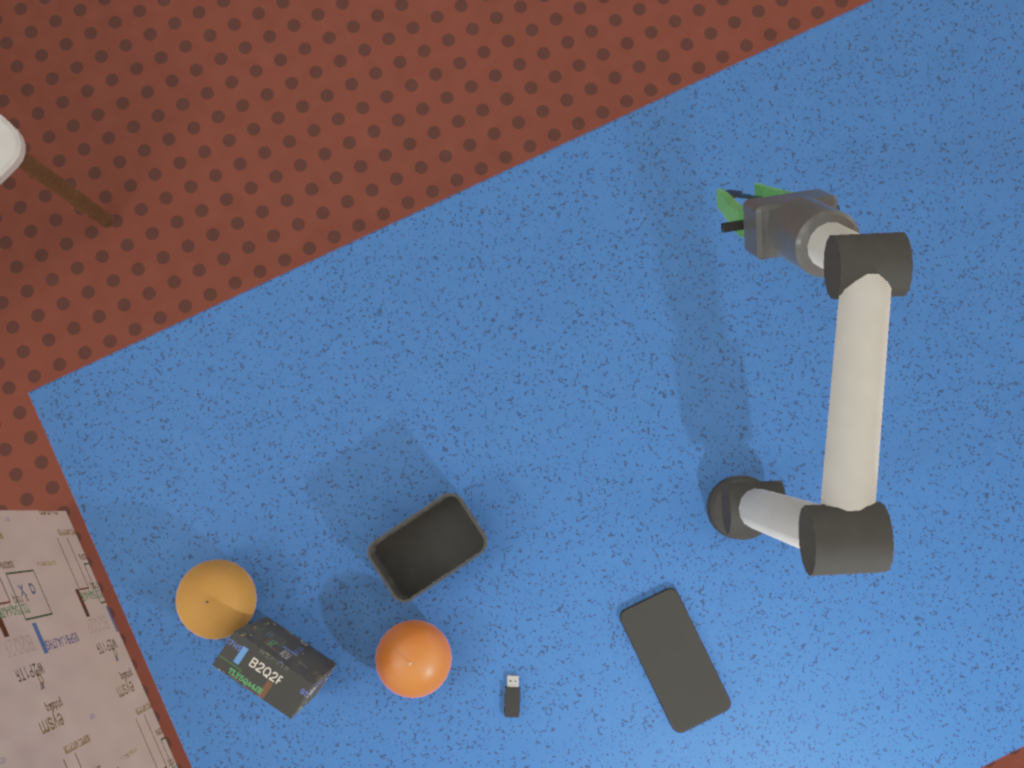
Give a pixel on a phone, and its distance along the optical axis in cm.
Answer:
[675,660], 130.1 cm

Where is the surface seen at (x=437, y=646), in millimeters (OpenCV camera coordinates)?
(-76, 269, 1250)

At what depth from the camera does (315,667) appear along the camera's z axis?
122.4 centimetres

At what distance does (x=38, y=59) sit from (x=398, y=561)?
1.533 meters

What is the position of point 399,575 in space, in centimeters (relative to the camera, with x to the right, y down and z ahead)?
(-12.1, 20.6, 131.5)

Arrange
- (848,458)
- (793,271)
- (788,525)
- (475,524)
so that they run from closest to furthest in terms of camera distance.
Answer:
1. (848,458)
2. (788,525)
3. (475,524)
4. (793,271)

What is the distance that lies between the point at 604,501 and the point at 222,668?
436 millimetres

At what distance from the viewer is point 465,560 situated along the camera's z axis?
4.289 feet

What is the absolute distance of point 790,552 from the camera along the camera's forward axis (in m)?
1.321

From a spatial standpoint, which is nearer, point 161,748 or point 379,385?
point 379,385

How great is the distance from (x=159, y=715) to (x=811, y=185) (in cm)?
153.8

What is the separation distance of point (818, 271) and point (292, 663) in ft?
2.014

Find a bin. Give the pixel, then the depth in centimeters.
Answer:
[427, 547], 131.8 centimeters

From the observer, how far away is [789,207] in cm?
107.4

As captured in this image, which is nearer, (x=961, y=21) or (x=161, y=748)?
(x=961, y=21)

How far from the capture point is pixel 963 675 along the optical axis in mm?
1308

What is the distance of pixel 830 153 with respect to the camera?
1.367 meters

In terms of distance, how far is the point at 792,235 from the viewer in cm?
104.6

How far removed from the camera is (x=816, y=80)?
1.376 metres
